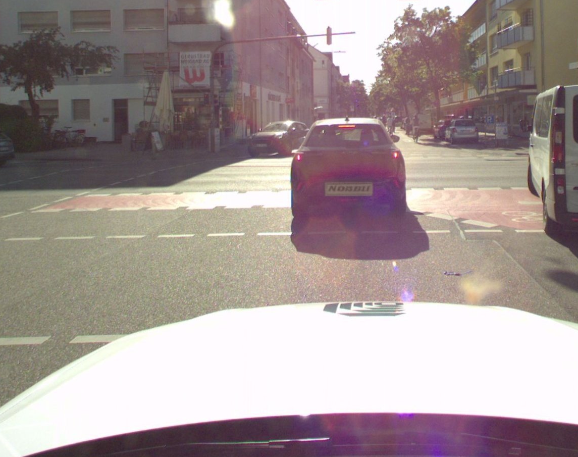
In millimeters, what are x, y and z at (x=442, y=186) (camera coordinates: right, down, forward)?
(3333, -854, 10296)

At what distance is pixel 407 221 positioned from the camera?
7134 millimetres

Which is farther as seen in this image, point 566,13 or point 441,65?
point 441,65

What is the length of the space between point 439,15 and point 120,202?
34.2m

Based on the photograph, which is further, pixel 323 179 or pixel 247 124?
pixel 247 124

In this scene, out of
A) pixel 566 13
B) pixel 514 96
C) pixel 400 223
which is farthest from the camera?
pixel 514 96

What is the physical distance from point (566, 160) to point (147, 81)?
29918 millimetres

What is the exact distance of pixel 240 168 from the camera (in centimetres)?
1520

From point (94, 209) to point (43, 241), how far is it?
2356mm

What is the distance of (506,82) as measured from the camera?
3007 cm

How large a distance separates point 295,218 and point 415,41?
32.4 meters

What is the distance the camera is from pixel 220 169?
597 inches

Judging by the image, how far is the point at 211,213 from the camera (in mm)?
8580

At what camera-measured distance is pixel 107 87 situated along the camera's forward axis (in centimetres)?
3186

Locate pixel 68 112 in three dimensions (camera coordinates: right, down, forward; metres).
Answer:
(-13.85, -7.43, 32.58)

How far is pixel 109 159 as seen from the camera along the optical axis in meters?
22.5

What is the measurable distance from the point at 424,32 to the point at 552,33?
12391 millimetres

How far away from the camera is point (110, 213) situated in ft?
29.8

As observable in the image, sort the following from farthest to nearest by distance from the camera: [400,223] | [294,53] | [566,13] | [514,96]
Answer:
1. [294,53]
2. [514,96]
3. [566,13]
4. [400,223]

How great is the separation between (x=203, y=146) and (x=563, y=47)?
22.4 meters

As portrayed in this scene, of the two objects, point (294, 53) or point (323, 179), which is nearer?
point (323, 179)

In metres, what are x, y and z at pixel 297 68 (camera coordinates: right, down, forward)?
(0.99, -17.64, 53.59)

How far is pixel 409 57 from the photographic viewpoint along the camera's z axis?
3578cm
